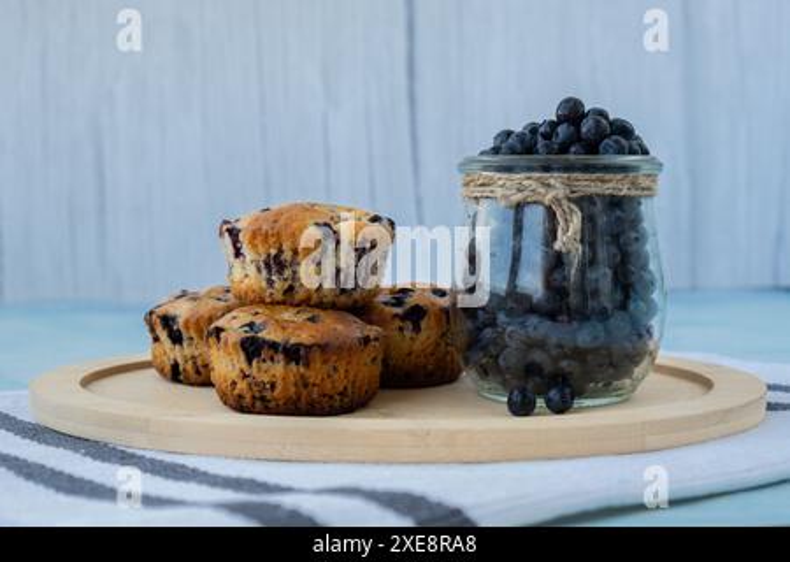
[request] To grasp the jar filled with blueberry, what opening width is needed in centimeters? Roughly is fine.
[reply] 8 centimetres.
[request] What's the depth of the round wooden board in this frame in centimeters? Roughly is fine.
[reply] 81 centimetres.
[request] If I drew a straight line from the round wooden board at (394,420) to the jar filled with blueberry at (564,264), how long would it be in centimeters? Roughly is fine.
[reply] 10 centimetres.
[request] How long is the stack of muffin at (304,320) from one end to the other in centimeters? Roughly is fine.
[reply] 13 centimetres.
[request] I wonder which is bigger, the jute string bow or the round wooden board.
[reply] The round wooden board.
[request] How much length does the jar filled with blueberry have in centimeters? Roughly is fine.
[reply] 13 centimetres.
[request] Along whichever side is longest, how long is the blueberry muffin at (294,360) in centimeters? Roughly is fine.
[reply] 7 centimetres.
